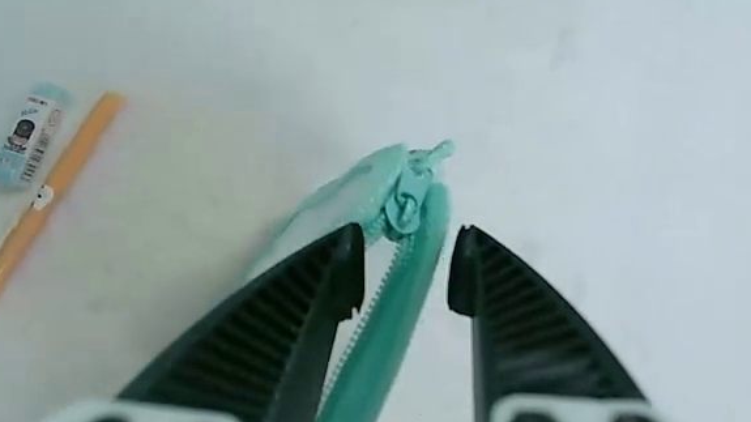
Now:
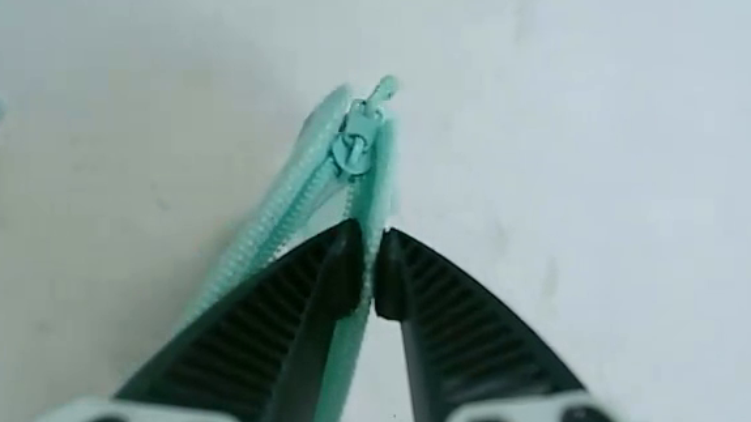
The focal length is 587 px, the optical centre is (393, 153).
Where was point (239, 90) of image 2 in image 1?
[287, 98]
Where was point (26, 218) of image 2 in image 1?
[85, 202]
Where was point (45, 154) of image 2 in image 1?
[106, 145]
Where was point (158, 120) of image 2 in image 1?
[212, 121]
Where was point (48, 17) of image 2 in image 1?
[119, 21]
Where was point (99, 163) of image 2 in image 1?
[156, 157]
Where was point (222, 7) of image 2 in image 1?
[277, 22]
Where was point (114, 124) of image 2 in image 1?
[171, 122]
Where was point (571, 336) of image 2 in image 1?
hidden
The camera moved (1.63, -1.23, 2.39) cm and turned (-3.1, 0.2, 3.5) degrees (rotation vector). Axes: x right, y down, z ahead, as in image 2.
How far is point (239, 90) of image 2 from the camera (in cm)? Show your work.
Same point in image 1: (287, 98)
Lens distortion: small
Corrected for the turn = (287, 98) rotated by (3.1, -0.2, -3.5) degrees = (280, 72)
Shift in x = 280 − 239 = 41 px
Pixels from centre = 280 − 393 = -113 px
Depth = (focal length × move right − pixels from centre × move ahead) / shift = (587 × 1.63 − (-113) × 2.39) / 41 = (956.81 − (-270.07)) / 41 = 1226.88 / 41 = 29.9 cm
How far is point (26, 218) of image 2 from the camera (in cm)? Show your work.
Same point in image 1: (85, 202)
Lens distortion: small
Corrected for the turn = (85, 202) rotated by (3.1, -0.2, -3.5) degrees = (86, 189)
Shift in x = 86 − 26 = 60 px
Pixels from centre = 86 − 393 = -307 px
Depth = (focal length × move right − pixels from centre × move ahead) / shift = (587 × 1.63 − (-307) × 2.39) / 60 = (956.81 − (-733.73)) / 60 = 1690.54 / 60 = 28.2 cm
